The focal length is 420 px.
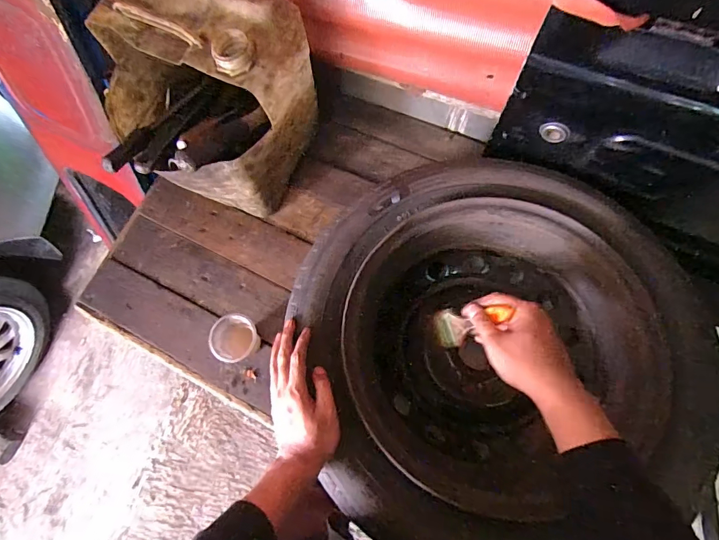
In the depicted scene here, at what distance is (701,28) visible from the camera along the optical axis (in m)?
0.402

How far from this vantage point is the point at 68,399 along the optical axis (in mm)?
1402

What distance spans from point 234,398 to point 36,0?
0.662m

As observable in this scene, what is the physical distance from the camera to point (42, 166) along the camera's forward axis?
4.006 feet

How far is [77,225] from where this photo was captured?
4.683 ft

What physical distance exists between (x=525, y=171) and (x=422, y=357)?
30.5cm

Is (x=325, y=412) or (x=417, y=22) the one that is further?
(x=417, y=22)

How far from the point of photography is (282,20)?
541 mm

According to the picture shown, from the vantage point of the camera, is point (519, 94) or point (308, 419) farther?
point (519, 94)

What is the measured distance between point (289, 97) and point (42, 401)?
142.9cm

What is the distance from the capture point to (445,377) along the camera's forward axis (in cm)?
63.7

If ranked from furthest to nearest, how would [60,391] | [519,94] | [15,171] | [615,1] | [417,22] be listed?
[60,391] > [15,171] > [417,22] > [519,94] > [615,1]

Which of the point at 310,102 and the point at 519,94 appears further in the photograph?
the point at 310,102

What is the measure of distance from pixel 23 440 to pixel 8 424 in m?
0.071

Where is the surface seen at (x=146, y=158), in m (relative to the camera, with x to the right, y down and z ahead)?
(-0.320, -0.167, 0.605)

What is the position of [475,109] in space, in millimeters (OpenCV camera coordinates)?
(195, -273, 718)

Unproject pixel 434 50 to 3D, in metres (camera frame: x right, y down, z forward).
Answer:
(0.113, -0.333, 0.631)

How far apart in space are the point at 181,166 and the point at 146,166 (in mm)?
69

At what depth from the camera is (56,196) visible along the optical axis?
4.310 ft

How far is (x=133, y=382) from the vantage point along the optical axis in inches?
55.77

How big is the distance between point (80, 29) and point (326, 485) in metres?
0.746

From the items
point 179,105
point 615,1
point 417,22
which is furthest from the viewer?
point 179,105

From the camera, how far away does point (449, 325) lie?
0.572 m
